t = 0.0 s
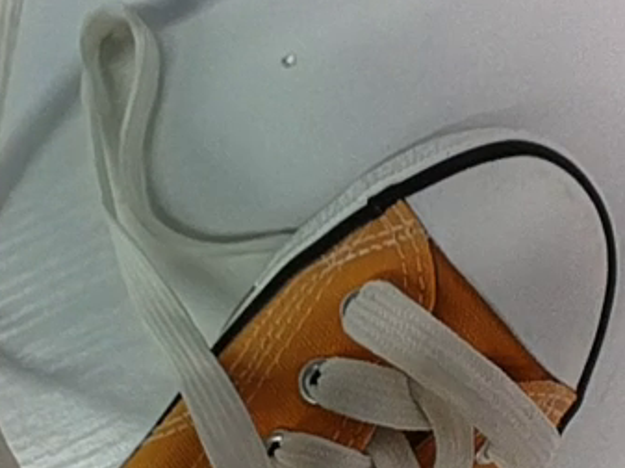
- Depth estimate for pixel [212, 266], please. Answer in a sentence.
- It's roughly 17.4 centimeters from the lens.
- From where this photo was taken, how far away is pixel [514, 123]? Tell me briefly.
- Roughly 19.1 centimeters from the viewpoint.
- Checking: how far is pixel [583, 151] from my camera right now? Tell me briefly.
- 19.3 centimeters or so.
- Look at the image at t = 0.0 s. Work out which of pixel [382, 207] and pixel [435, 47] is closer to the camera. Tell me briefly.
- Closer: pixel [382, 207]
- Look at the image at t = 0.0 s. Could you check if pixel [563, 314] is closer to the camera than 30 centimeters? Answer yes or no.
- yes
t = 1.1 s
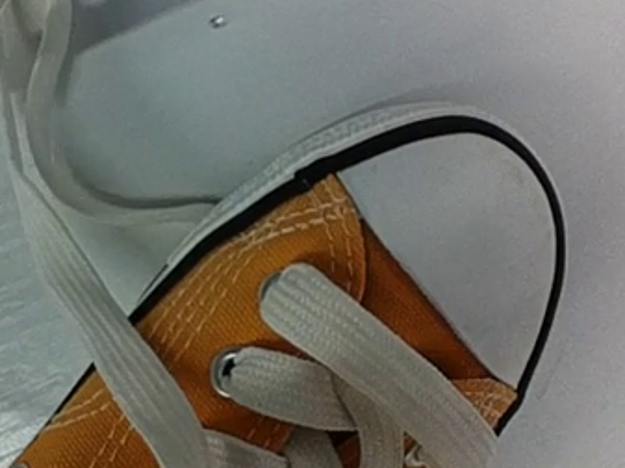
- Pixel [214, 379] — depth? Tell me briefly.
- Around 11.5 centimeters.
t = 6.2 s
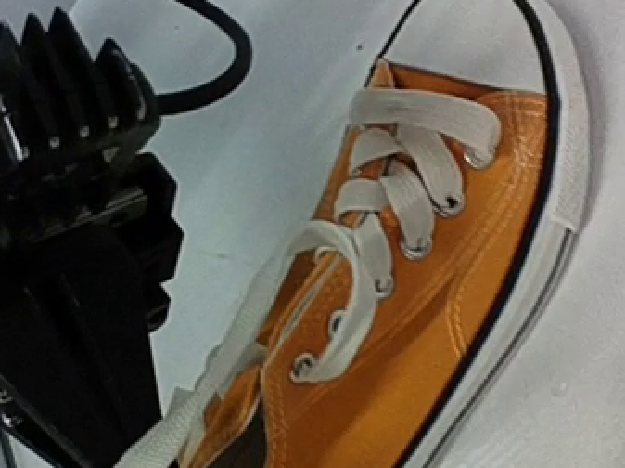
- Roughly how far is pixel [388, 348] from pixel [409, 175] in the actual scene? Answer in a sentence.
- I get 5.2 centimeters.
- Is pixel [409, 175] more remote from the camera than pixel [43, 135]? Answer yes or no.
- yes
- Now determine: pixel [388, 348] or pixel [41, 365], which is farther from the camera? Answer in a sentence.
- I'd go with pixel [388, 348].
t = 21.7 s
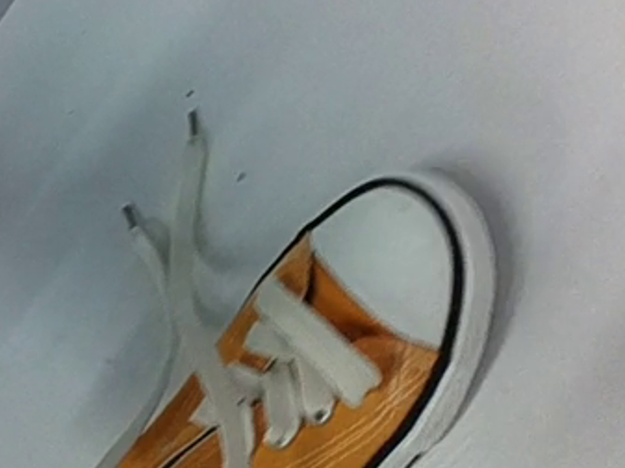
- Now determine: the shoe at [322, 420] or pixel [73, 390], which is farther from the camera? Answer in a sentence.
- The farther one is pixel [73, 390].
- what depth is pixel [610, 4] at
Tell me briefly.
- Roughly 23.5 centimeters.
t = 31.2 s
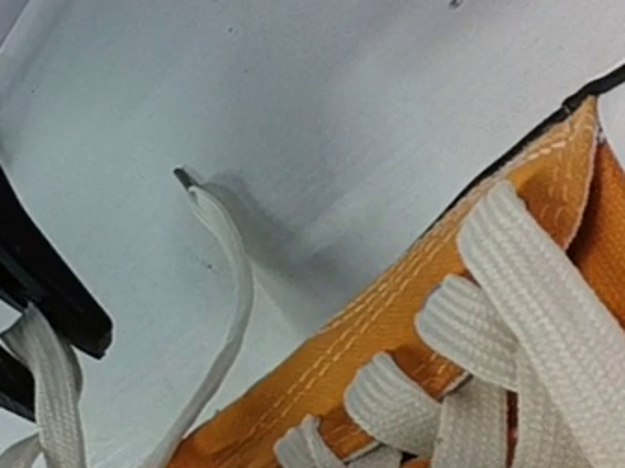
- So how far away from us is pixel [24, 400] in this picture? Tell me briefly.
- Roughly 11.8 centimeters.
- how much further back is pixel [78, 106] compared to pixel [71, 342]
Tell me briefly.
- Around 19.8 centimeters deeper.
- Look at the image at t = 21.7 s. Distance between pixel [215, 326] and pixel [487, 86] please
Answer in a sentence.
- I get 15.9 centimeters.
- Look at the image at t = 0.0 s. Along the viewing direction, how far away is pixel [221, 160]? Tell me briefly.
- Approximately 17.8 centimeters.
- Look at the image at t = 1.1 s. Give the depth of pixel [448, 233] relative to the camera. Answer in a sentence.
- It's about 12.9 centimeters away.
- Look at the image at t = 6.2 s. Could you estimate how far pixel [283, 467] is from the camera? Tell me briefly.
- Around 18.5 centimeters.
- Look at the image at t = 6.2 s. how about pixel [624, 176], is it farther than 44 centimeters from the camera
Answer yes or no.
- no
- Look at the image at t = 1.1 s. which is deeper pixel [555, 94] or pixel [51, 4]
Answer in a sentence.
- It's pixel [555, 94].
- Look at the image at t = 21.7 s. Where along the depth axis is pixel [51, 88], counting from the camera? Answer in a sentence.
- Pixel [51, 88] sits about 41.8 centimeters away.
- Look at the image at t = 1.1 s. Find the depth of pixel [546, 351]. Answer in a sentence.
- It's roughly 17.9 centimeters from the lens.
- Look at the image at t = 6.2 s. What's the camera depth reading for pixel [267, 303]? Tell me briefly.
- 19.0 centimeters, roughly.
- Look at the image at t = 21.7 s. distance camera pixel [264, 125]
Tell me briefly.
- 30.8 centimeters or so.
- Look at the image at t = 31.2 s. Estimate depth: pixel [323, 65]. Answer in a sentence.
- It's roughly 20.3 centimeters from the lens.
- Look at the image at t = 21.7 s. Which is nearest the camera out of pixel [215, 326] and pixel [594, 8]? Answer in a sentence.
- Pixel [594, 8] is closest.
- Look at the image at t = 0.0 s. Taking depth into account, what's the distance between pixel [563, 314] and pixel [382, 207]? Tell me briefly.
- Approximately 4.9 centimeters.
